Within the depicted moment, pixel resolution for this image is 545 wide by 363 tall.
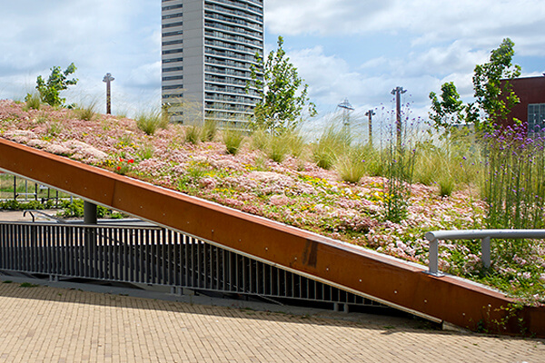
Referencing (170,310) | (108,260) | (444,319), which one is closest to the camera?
(444,319)

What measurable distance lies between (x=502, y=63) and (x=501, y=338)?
749 inches

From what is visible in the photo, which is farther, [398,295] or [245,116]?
[245,116]

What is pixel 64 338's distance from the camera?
4.67m

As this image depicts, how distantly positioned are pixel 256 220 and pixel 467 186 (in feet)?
15.9

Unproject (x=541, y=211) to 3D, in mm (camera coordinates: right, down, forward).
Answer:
(3360, 380, 5750)

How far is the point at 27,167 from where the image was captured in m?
7.70

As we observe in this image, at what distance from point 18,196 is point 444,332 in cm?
2403

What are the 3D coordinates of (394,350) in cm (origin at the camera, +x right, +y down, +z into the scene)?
(112, 155, 421)

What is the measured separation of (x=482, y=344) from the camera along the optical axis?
4.29 meters

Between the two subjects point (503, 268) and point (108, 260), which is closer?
point (503, 268)

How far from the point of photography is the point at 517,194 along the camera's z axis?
5617mm

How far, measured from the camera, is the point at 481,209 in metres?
7.10

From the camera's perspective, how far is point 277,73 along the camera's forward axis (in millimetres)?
18219

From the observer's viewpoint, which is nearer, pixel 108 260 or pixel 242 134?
pixel 108 260

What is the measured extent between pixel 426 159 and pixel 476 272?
4.55m

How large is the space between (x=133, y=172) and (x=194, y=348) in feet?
12.9

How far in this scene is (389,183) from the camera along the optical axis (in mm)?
6531

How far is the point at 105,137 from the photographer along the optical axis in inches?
381

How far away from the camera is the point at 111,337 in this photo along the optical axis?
471 cm

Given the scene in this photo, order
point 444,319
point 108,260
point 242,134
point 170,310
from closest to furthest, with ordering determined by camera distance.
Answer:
point 444,319 → point 170,310 → point 108,260 → point 242,134

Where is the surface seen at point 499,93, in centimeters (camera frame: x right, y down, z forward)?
(984, -384, 2000)

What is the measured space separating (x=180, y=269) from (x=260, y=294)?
4.28ft
